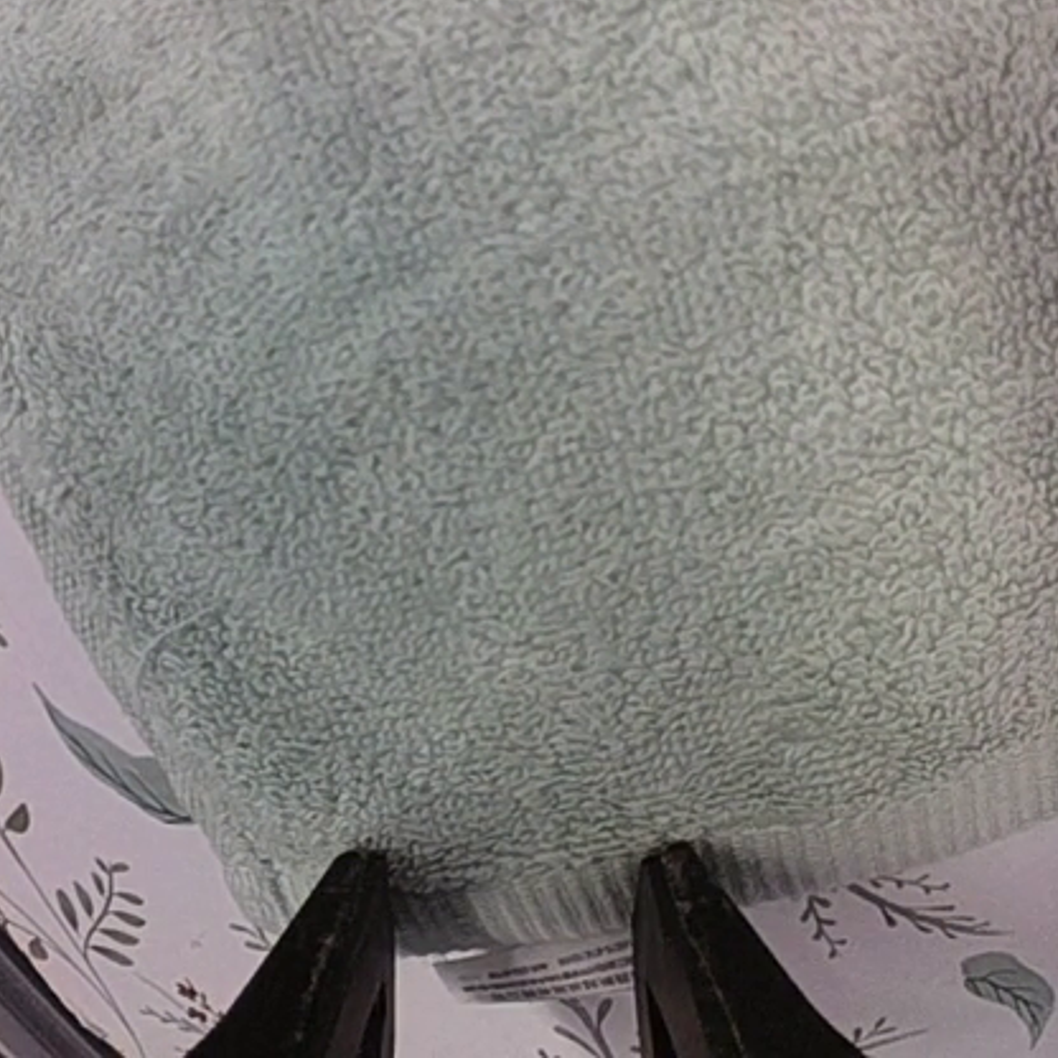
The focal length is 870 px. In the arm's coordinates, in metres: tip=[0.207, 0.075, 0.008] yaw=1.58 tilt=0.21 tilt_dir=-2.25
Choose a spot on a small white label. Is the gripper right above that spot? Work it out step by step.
Small white label: at (563, 970)
Going straight down, the gripper lands at: (515, 877)
Gap right in the picture ~ 0.006 m
Gap up in the picture ~ -0.020 m
Picture right, in the arm's axes = (cos(yaw), sin(yaw)) = (cos(1.58), sin(1.58)) = (-0.009, 1.000)
Picture up, in the arm's axes = (-sin(yaw), cos(yaw)) = (-1.000, -0.009)
Move = gap right * picture right + gap up * picture up = 0.006 * (-0.009, 1.000) + (-0.020) * (-1.000, -0.009) = (0.020, 0.006) m
New position = tip + move = (0.207, 0.075) + (0.020, 0.006) = (0.227, 0.081) m
Distance to move = sqrt(0.020**2 + 0.006**2) = 0.021 m
Lined up (within 0.02 m)? 0.021 >= 0.02, so no
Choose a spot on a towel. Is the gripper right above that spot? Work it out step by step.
Towel: at (626, 344)
Going straight down, the gripper lands at: (515, 877)
Gap right in the picture ~ 0.011 m
Gap up in the picture ~ 0.063 m
Picture right, in the arm's axes = (cos(yaw), sin(yaw)) = (cos(1.58), sin(1.58)) = (-0.009, 1.000)
Picture up, in the arm's axes = (-sin(yaw), cos(yaw)) = (-1.000, -0.009)
Move = gap right * picture right + gap up * picture up = 0.011 * (-0.009, 1.000) + 0.063 * (-1.000, -0.009) = (-0.063, 0.010) m
New position = tip + move = (0.207, 0.075) + (-0.063, 0.010) = (0.144, 0.085) m
Distance to move = sqrt((-0.063)**2 + 0.010**2) = 0.064 m
Lined up (within 0.02 m)? 0.064 >= 0.02, so no
